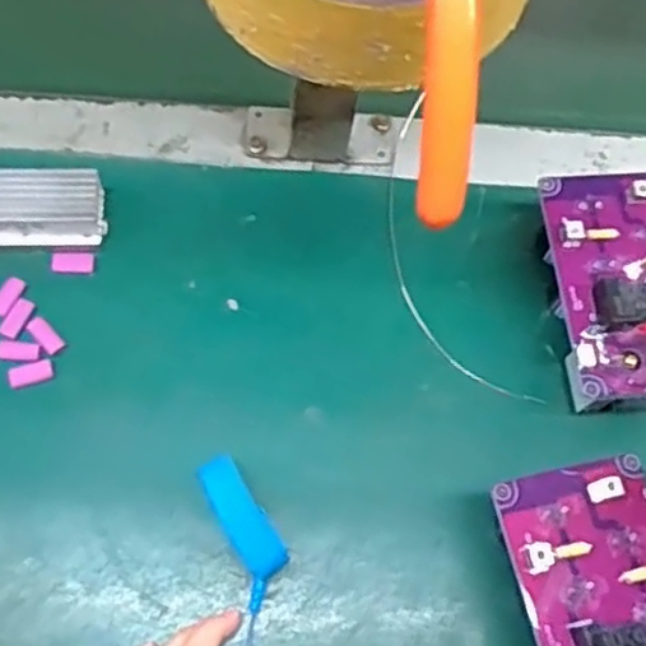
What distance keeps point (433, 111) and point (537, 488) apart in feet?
0.98

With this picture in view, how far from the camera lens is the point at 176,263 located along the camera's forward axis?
0.53 m

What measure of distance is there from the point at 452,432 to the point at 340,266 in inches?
5.01

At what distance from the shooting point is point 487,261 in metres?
0.54

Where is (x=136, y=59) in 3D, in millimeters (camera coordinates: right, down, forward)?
(-360, -510, 1599)

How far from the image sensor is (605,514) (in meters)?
0.44

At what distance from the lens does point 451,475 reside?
490 mm

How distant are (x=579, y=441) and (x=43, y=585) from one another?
1.051ft

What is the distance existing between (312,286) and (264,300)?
0.03m

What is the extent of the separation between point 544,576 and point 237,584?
0.16 metres

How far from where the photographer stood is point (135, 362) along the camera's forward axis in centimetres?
50.0

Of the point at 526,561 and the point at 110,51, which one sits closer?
the point at 526,561

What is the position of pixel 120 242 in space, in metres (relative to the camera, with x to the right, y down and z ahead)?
(-0.130, -0.051, 0.528)

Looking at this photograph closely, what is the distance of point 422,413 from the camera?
1.645ft

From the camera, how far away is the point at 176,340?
508 mm

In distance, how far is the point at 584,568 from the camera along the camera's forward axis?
42.5cm

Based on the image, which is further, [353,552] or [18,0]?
[18,0]

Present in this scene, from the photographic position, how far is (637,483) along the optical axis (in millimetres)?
440

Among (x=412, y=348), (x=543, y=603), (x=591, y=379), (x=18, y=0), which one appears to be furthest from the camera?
(x=18, y=0)

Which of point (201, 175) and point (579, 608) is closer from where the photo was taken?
point (579, 608)

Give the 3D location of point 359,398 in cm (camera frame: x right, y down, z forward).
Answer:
(2.2, 4.6, 50.6)

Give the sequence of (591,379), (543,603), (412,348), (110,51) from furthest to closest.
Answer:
(110,51), (412,348), (591,379), (543,603)

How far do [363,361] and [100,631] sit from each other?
0.22 m
